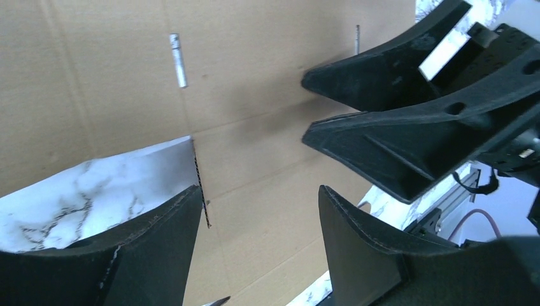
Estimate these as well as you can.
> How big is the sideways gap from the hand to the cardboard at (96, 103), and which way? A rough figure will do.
8 cm left
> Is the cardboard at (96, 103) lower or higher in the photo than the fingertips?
higher
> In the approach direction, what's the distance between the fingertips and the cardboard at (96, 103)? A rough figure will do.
3 cm
